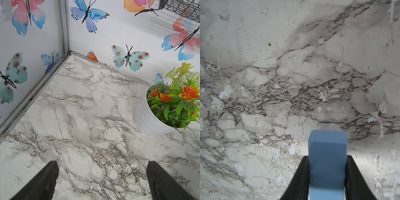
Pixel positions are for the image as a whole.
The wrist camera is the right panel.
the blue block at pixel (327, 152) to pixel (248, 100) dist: 10.2 cm
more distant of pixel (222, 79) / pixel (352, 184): pixel (222, 79)
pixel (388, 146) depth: 8.7 cm
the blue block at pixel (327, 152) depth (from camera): 8.1 cm
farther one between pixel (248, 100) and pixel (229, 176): pixel (229, 176)
